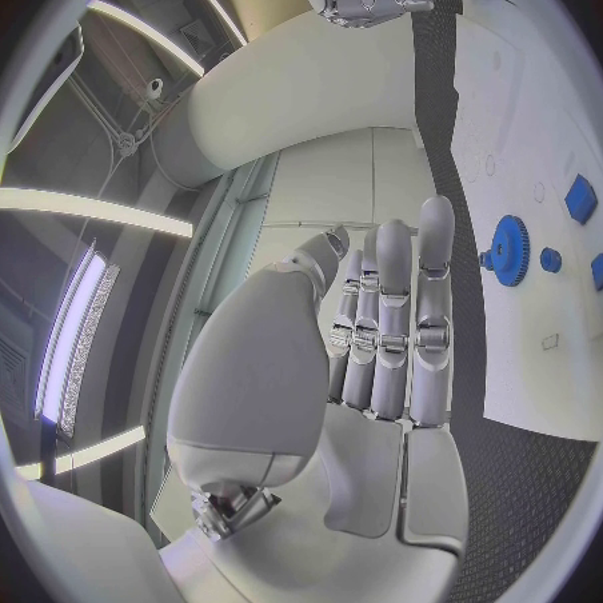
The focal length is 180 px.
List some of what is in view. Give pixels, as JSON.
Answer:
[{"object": "gear", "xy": [507, 250]}]

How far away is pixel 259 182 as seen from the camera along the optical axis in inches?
74.04

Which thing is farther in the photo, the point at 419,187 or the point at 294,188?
the point at 294,188

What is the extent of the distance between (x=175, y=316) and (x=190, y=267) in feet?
1.463

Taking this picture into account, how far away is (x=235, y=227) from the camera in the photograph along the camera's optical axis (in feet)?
6.049

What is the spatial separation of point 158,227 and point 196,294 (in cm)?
80.3

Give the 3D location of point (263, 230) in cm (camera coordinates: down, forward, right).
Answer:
(-42.4, 127.9, -28.4)

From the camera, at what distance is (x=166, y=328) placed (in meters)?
1.536

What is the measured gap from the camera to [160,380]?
152.5 cm

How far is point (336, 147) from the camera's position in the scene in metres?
1.226

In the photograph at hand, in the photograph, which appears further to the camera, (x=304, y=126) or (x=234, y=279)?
(x=234, y=279)

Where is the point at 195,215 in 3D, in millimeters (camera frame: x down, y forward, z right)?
(-746, 1688, -1163)

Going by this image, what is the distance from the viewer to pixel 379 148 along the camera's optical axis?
1082mm

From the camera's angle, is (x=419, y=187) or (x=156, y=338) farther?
(x=156, y=338)

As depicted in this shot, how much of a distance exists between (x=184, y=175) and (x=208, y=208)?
405mm

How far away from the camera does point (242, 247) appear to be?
1.724m

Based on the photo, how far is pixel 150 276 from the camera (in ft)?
5.171

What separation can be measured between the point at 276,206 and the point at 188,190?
1314 mm
